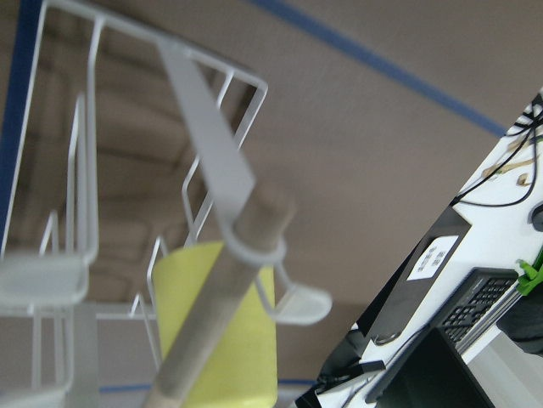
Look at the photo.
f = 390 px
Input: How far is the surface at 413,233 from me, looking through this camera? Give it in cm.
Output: The surface at 413,233 is at a depth of 43.7 centimetres.
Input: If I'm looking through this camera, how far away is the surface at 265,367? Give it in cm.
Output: The distance from the camera to the surface at 265,367 is 20.3 centimetres.
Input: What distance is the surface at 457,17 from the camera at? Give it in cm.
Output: The surface at 457,17 lies at roughly 29.0 centimetres from the camera.
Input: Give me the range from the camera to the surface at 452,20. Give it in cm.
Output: In this image, the depth of the surface at 452,20 is roughly 29.1 centimetres.
